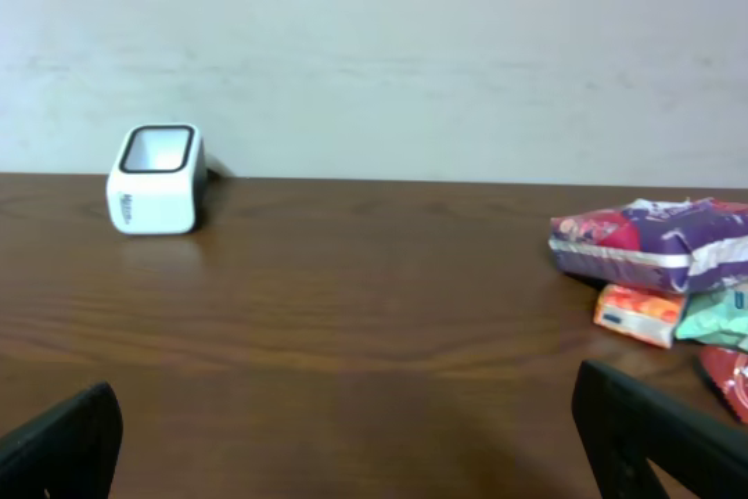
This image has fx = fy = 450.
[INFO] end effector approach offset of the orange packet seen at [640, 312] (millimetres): 219
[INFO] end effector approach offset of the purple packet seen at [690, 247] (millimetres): 214
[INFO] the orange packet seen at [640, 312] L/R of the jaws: right
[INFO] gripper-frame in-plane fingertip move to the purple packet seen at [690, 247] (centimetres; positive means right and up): 25, -6
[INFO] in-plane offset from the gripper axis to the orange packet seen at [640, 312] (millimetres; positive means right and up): 233, -115
